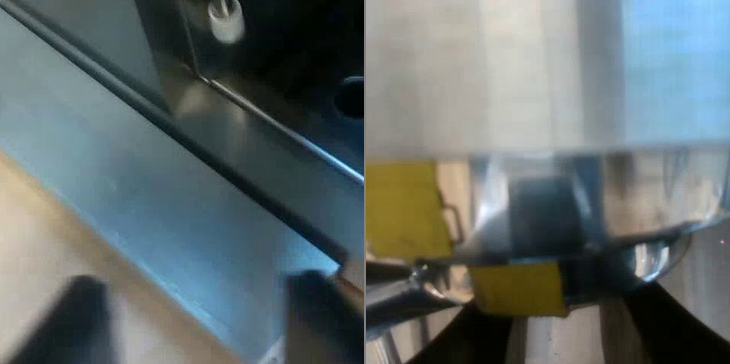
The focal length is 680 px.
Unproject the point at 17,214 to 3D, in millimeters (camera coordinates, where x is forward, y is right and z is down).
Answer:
(341, -82, 16)

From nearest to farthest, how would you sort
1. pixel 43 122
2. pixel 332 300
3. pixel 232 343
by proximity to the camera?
pixel 332 300
pixel 232 343
pixel 43 122

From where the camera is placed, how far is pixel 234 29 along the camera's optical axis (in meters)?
0.27

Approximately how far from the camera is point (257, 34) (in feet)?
0.99

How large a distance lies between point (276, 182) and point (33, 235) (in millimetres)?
128

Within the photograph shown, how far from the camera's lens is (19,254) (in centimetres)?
33.3

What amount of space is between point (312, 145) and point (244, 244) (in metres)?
0.05

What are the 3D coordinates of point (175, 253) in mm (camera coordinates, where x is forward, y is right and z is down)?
(278, -3, 29)

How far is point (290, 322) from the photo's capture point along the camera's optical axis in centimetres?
26.0

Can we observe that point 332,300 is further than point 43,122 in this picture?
No

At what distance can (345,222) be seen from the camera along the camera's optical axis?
26.8 centimetres

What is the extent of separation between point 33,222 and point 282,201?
0.427 feet

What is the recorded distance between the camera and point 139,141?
0.983ft

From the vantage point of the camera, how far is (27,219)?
340mm

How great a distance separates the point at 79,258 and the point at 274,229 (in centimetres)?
10.4

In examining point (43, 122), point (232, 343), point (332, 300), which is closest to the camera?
point (332, 300)

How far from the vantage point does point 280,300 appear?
26.3cm

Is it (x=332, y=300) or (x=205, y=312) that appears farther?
(x=205, y=312)

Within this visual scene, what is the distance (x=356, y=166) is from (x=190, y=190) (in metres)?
0.07

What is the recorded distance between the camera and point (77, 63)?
1.065ft

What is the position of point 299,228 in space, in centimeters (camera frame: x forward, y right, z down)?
(27.8, 4.7, 1.9)

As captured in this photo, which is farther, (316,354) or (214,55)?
(214,55)
